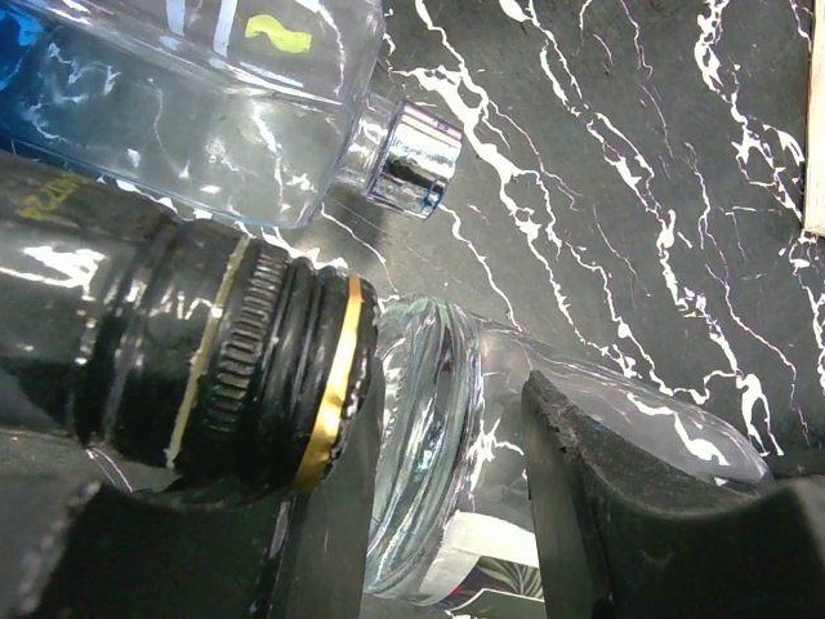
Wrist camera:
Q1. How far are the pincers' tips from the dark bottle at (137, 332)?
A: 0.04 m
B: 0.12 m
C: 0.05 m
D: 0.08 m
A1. D

